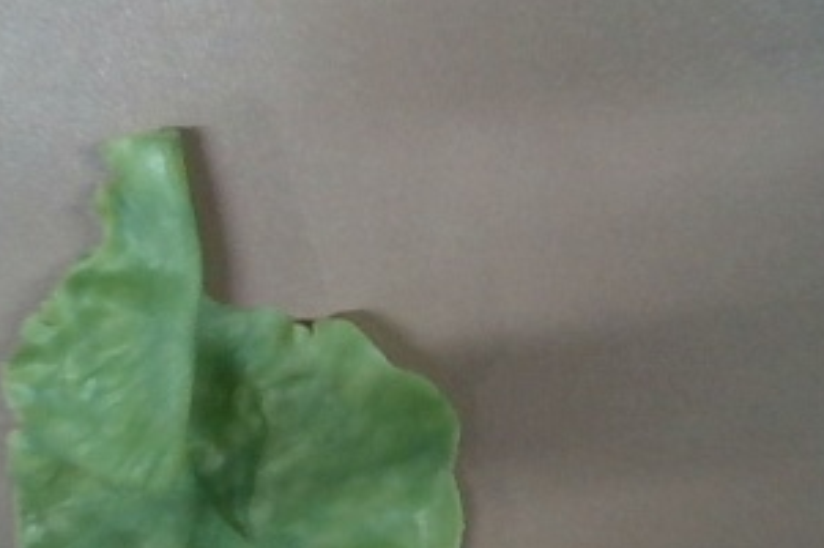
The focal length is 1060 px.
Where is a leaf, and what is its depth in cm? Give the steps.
Pixel: (236, 491)
Edge pixels: (9, 458), (456, 426)
Span in the image = √((456 − 9)² + (458 − 426)²) = 448 px
True span ≈ 10.2 cm
Depth = focal length × true span ÷ span in the image = 1060 × 10.2 ÷ 448 = 24.1 cm
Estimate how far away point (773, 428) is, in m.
0.25
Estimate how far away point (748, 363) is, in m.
0.24
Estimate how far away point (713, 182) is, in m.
0.23
